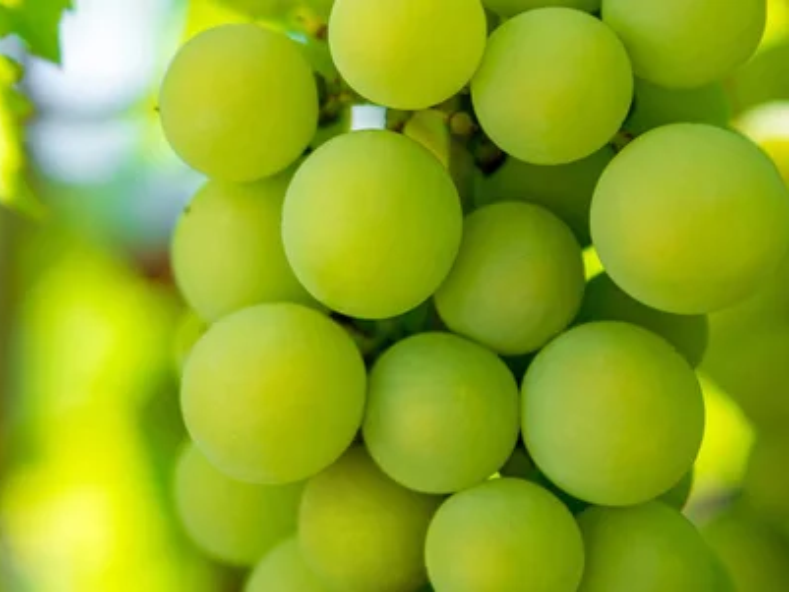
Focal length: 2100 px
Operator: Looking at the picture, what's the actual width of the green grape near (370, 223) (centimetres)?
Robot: 1.7 cm
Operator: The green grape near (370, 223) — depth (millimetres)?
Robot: 200 mm
